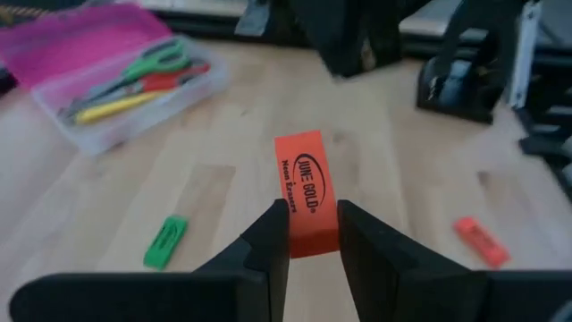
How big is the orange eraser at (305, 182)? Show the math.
Physical size ≈ 4.8 cm
Edge pixels: (299, 133), (316, 254)
Size in pixels = √((316 - 299)² + (254 - 133)²) = 122 px
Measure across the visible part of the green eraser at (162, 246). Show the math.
Physical size ≈ 4.9 cm
Edge pixels: (151, 266), (179, 216)
Size in pixels = √((179 - 151)² + (266 - 216)²) = 57 px
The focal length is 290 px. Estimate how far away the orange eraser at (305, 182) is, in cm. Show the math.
Depth = focal length × physical size / size in pixels = 290 × 4.8 / 122 = 11.4 cm
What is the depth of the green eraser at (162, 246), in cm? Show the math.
Depth = focal length × physical size / size in pixels = 290 × 4.9 / 57 = 24.9 cm
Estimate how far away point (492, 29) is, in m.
0.382
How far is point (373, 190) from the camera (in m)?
0.316
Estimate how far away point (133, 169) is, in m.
0.323
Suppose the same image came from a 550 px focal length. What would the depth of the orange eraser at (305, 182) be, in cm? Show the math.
Depth = focal length × physical size / size in pixels = 550 × 4.8 / 122 = 21.6 cm
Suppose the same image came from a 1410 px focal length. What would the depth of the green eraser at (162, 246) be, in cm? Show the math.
Depth = focal length × physical size / size in pixels = 1410 × 4.9 / 57 = 121.2 cm
